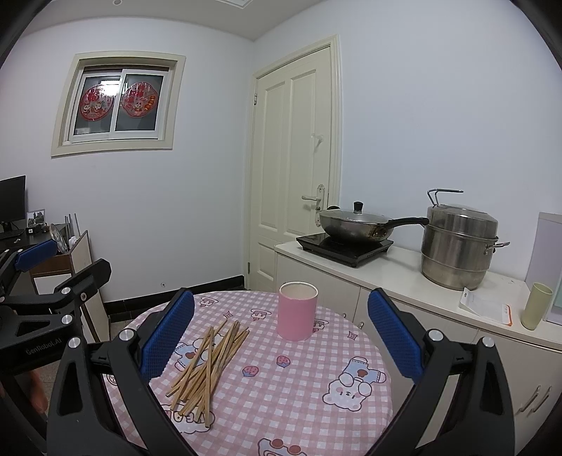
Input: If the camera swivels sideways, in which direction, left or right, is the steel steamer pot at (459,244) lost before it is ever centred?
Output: Left
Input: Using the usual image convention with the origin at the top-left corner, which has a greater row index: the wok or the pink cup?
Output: The pink cup
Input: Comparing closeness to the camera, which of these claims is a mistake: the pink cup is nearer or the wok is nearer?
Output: The wok is nearer
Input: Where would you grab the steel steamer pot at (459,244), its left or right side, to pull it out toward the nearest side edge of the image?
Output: Right
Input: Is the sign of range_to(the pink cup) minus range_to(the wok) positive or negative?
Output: Negative
